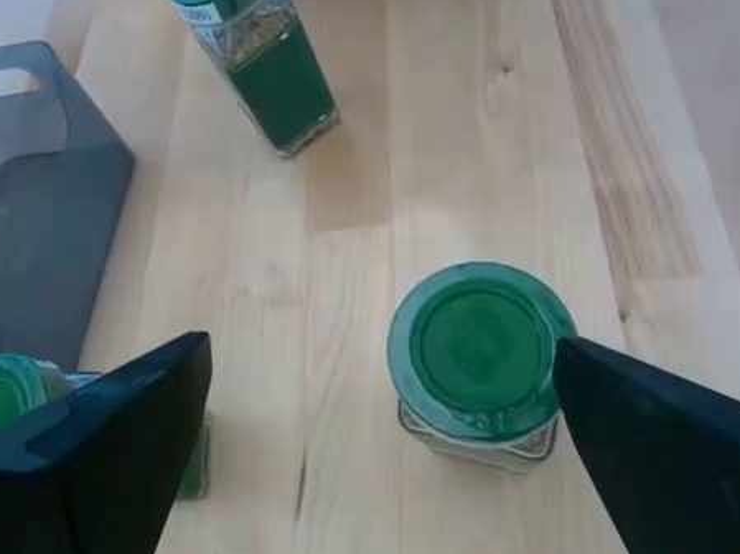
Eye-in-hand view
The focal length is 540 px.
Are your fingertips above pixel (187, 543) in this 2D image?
Yes.
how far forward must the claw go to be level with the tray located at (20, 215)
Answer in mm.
236 mm or so.
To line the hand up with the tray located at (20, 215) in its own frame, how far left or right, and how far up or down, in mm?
It's 205 mm to the left and 29 mm down in the gripper's frame.
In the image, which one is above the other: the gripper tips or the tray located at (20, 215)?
In the image, the tray located at (20, 215) is above the gripper tips.
